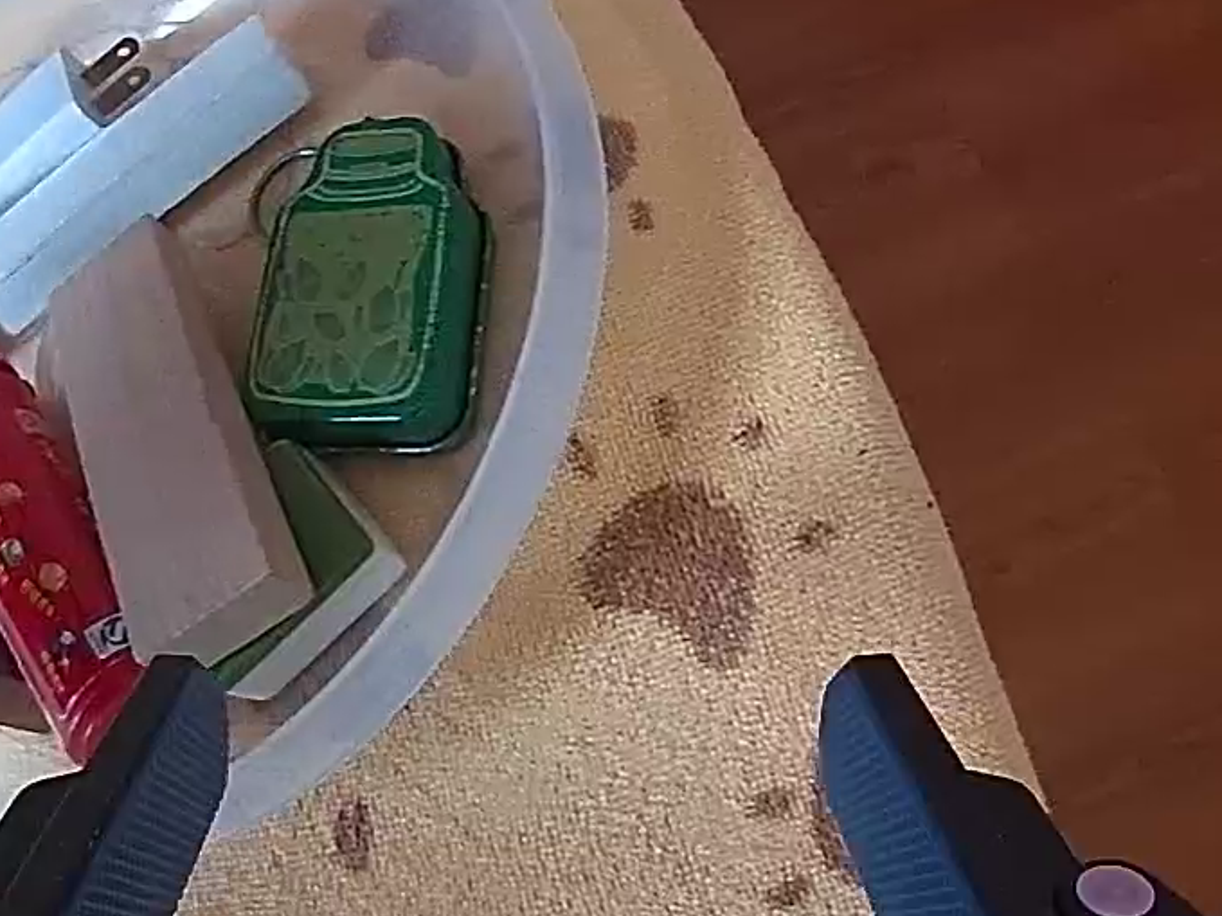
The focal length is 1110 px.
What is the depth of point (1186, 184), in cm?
86.8
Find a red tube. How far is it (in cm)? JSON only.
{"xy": [8, 492], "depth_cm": 19.5}
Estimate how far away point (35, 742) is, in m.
0.211
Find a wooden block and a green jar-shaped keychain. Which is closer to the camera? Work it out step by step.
Wooden block: pixel (198, 540), depth ~ 17.3 cm
Green jar-shaped keychain: pixel (368, 321), depth ~ 19.8 cm
Comparison: 17.3 < 19.8
Answer: wooden block
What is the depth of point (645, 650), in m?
0.182
